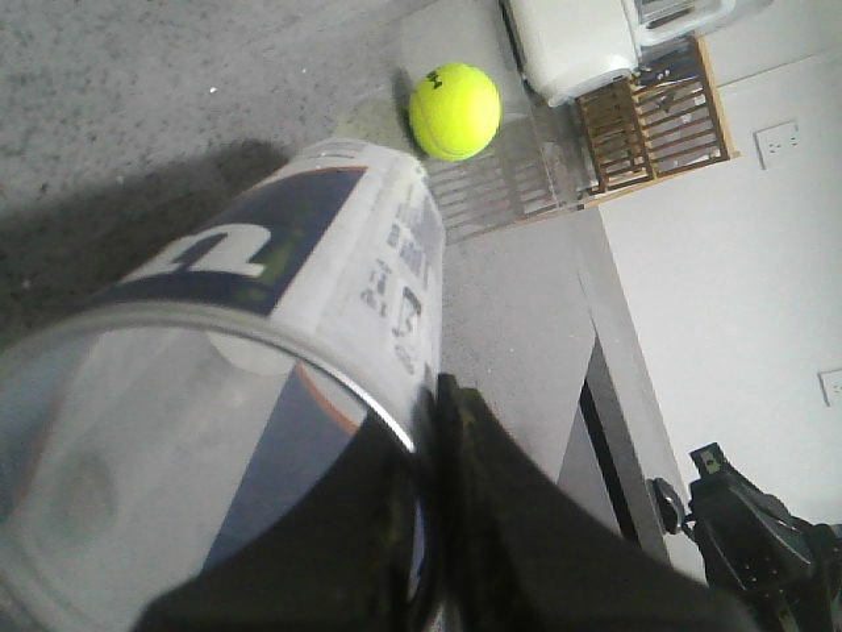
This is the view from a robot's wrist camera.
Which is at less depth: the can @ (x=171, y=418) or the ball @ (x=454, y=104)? the can
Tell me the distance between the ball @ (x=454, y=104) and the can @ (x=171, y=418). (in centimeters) 32.9 centimeters
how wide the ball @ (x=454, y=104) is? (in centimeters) 6.5 centimeters
